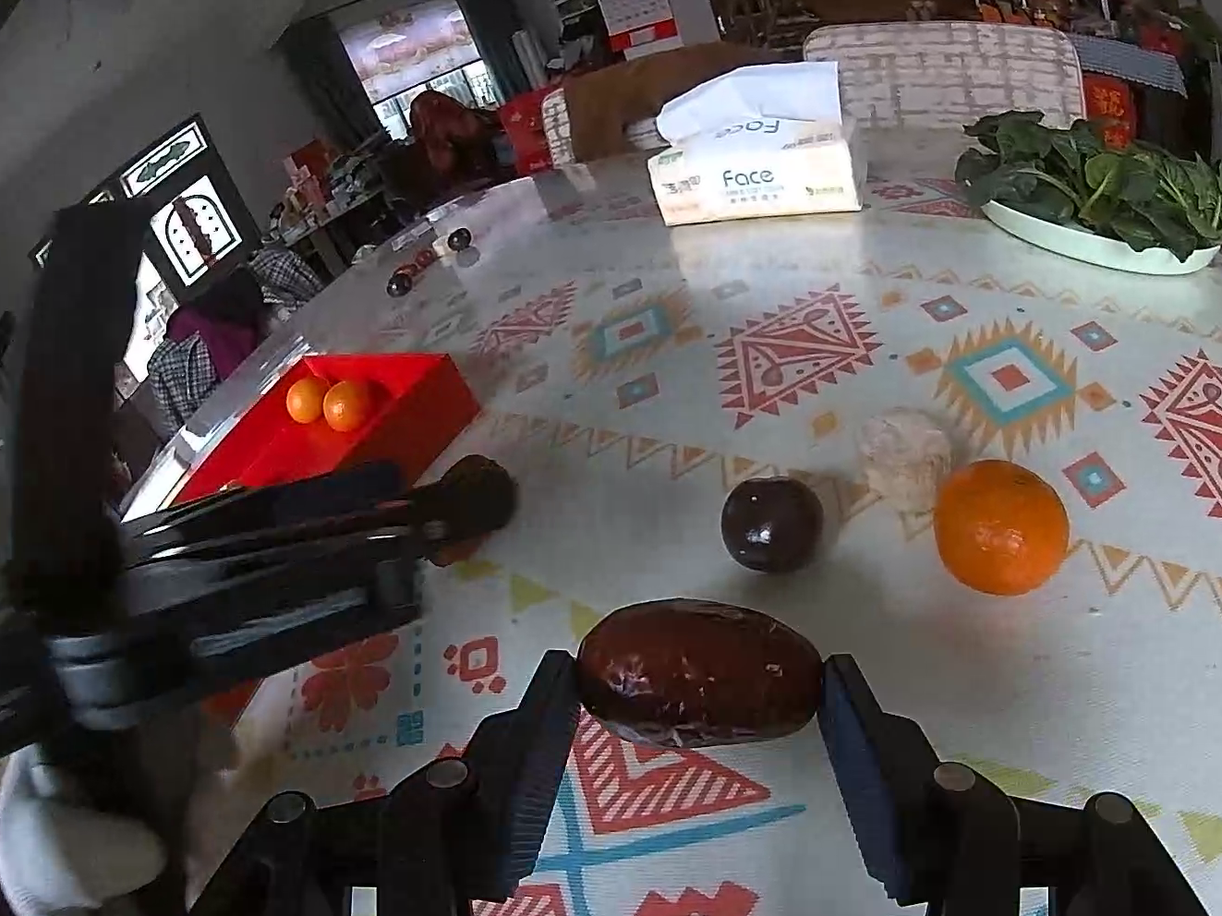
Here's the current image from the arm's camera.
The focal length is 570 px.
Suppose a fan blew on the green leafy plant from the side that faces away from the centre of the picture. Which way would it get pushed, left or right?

left

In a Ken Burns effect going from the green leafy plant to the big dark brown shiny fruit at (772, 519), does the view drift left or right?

left

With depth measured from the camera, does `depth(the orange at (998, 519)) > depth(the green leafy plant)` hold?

no

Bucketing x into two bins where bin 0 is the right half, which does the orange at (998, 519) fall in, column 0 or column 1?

column 0

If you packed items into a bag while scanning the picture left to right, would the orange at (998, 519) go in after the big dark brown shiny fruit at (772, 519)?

yes

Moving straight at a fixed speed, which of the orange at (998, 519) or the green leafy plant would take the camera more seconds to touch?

the green leafy plant

